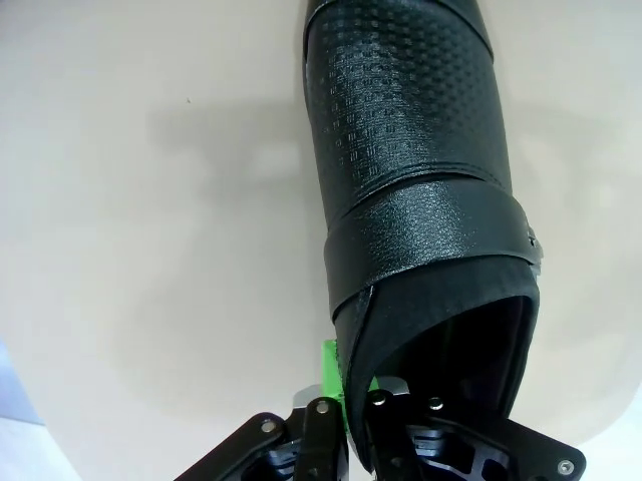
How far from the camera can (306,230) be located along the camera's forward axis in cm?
18.1

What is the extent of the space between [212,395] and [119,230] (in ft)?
0.374

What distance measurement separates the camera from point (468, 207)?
9.0 cm

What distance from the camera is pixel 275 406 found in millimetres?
217

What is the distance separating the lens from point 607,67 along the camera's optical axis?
0.172 m

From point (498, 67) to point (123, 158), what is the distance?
20.0cm

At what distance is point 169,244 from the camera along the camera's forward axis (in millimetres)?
174

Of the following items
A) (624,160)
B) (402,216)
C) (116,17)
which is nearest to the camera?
(402,216)

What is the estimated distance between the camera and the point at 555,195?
19.7cm

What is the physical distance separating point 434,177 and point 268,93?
9.9 cm

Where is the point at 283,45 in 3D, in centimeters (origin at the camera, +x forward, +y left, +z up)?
(15.0, 1.8, 9.3)

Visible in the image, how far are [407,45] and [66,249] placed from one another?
0.191m

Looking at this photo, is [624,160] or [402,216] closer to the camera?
[402,216]

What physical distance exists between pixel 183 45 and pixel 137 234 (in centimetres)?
9.6

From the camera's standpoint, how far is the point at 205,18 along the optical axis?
140 millimetres

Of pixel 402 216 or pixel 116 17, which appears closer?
pixel 402 216

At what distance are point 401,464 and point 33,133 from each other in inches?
8.48

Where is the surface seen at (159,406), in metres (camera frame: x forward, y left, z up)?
(0.207, 0.107, -0.104)

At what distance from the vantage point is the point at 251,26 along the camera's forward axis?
0.475ft

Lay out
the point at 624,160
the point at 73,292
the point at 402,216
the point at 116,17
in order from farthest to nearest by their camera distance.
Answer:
the point at 624,160 > the point at 73,292 > the point at 116,17 > the point at 402,216

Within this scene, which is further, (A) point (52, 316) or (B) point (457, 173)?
(A) point (52, 316)

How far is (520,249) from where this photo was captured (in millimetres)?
91

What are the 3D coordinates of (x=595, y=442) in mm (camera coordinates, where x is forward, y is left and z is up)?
(328, -355, -255)
